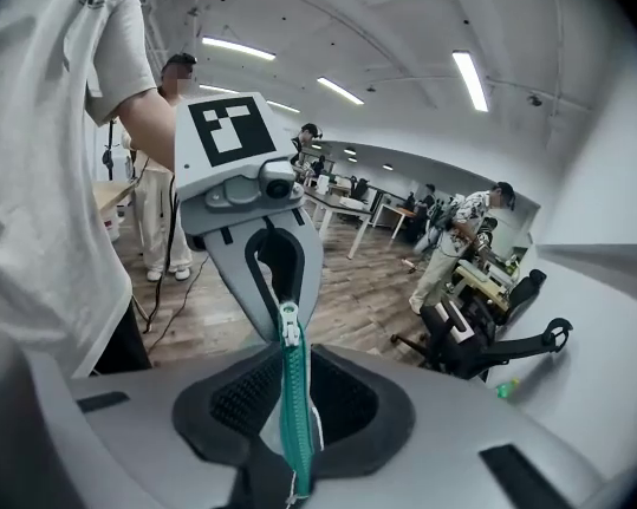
- How far does the spot at pixel (313, 317) lie from the point of view of this shot? Report lengths in metres. Roughly is fine. Number only.
= 1.4
- Estimate the camera's range to the spot at pixel (187, 229). Report lengths in metres. Roughly is fine. Number only.
= 0.1
- I'd like to know the distance between the spot at pixel (394, 178) and the teal zipper @ (294, 406). Report lengths in metres. Roughly is fine. Number only.
= 5.6
